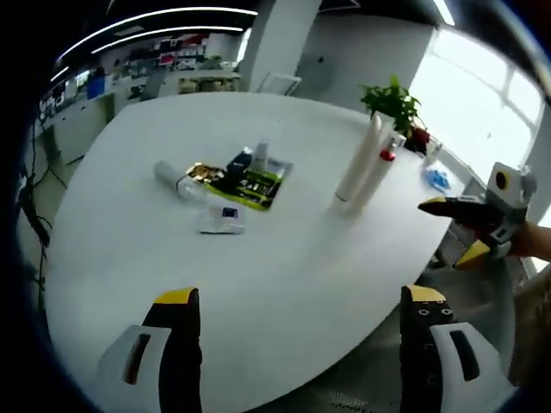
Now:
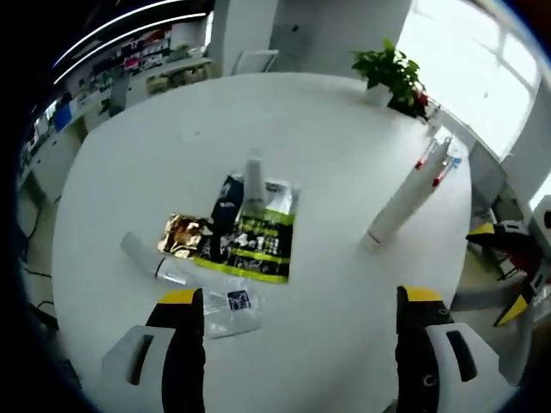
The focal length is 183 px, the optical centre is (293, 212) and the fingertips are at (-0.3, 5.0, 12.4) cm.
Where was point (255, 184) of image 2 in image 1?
[261, 153]
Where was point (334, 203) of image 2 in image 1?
[316, 179]
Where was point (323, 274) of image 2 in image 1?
[297, 214]
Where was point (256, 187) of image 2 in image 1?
[262, 154]
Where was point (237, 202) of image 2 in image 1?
[245, 164]
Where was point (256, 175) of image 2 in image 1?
[263, 151]
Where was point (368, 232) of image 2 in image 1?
[336, 193]
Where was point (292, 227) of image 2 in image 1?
[280, 184]
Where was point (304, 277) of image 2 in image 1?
[282, 212]
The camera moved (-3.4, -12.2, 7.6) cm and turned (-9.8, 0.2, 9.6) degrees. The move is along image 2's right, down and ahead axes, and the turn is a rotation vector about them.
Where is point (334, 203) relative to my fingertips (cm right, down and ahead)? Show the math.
Same point in image 1: (316, 179)
Lens distortion: small
Without the rotation = (316, 179) rotated by (9.8, -0.2, -9.6) degrees = (308, 142)
Shift in y = 142 - 203 = -61 px
Pixels from centre = 142 - 212 = -70 px
Depth = (focal length × move down - pixels from centre × move ahead) / shift = (183 × (-12.2) - (-70) × 7.6) / (-61) = (-2232.6 - (-532)) / (-61) = -1700.6 / (-61) = 27.9 cm
Right of the camera ≈ 6.4 cm
Down from the camera ≈ -1.4 cm
Offset = (right, down, depth) - fingertips = (6.4, -1.4, 27.9) - (-0.3, 5.0, 12.4) = (6.7, -6.4, 15.5) cm
Between the fingers? no
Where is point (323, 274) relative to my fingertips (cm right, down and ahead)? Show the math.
Same point in image 1: (297, 214)
Lens distortion: small
Without the rotation = (297, 214) rotated by (9.8, -0.2, -9.6) degrees = (294, 182)
Shift in y = 182 - 274 = -92 px
Pixels from centre = 182 - 212 = -30 px
Depth = (focal length × move down - pixels from centre × move ahead) / shift = (183 × (-12.2) - (-30) × 7.6) / (-92) = (-2232.6 - (-228)) / (-92) = -2004.6 / (-92) = 21.8 cm
Right of the camera ≈ 3.7 cm
Down from the camera ≈ 7.7 cm
Offset = (right, down, depth) - fingertips = (3.7, 7.7, 21.8) - (-0.3, 5.0, 12.4) = (4.0, 2.7, 9.4) cm
Between the fingers? no
